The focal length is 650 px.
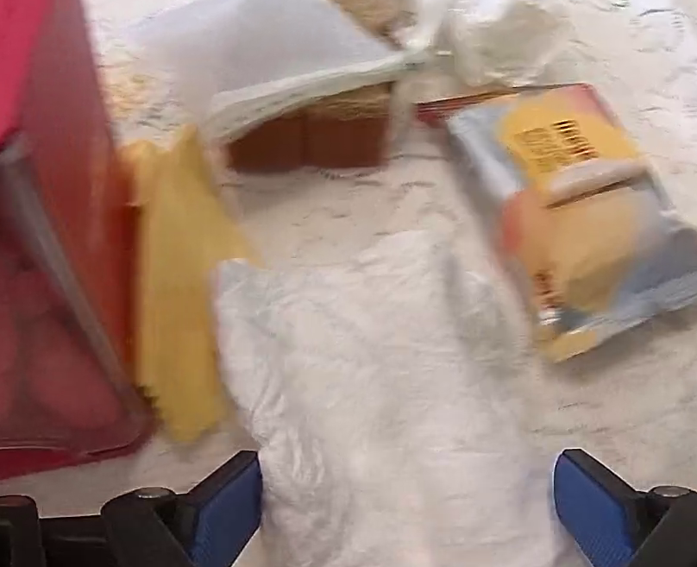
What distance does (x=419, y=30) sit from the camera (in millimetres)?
267

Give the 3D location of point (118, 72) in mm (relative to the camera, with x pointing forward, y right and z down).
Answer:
(317, -123, -112)

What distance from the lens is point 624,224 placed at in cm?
20.8

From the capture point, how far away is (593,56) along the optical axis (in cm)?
33.0

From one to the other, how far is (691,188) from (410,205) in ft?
0.441

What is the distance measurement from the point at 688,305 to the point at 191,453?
174 mm

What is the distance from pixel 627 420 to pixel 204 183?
170 mm

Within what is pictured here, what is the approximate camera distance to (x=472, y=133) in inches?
9.75

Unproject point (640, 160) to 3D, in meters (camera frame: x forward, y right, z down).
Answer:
(0.218, 0.106, -0.046)

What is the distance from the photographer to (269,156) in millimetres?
253

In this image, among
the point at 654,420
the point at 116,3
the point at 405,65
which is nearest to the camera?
the point at 654,420

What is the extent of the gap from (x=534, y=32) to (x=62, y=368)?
0.784 feet

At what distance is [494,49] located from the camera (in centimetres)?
27.3

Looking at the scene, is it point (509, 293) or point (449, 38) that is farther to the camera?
point (449, 38)

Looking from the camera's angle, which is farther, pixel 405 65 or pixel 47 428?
pixel 405 65

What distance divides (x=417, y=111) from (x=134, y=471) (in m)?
0.181

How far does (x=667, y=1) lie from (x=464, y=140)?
21.2 centimetres

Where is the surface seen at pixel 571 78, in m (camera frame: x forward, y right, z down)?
(0.315, 0.115, -0.109)

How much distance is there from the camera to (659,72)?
0.319m

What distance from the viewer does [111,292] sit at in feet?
0.567

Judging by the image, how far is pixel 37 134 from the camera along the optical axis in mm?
118

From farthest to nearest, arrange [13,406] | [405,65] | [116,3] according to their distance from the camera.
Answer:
1. [116,3]
2. [405,65]
3. [13,406]

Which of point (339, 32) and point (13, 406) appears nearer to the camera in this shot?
point (13, 406)
